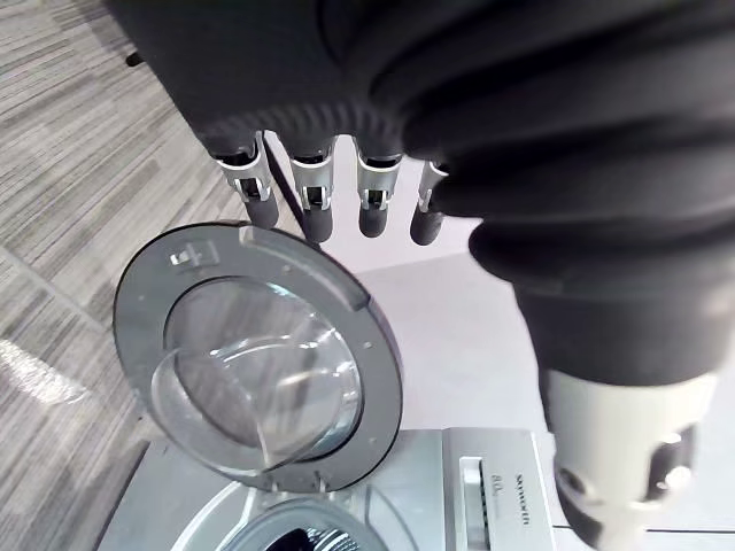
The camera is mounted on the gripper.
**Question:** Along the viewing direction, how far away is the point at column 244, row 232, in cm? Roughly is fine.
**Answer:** Looks like 40 cm.

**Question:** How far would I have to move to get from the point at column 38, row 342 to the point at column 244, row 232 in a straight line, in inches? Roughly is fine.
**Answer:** Somewhere around 19 in.

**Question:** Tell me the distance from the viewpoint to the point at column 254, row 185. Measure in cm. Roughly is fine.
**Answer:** 17 cm, roughly.

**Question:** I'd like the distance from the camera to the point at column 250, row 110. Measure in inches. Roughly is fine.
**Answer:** The camera is 3 in from the point at column 250, row 110.

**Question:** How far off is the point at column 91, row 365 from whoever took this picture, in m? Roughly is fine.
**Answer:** It's 0.67 m away.

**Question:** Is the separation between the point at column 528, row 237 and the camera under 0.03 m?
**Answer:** no

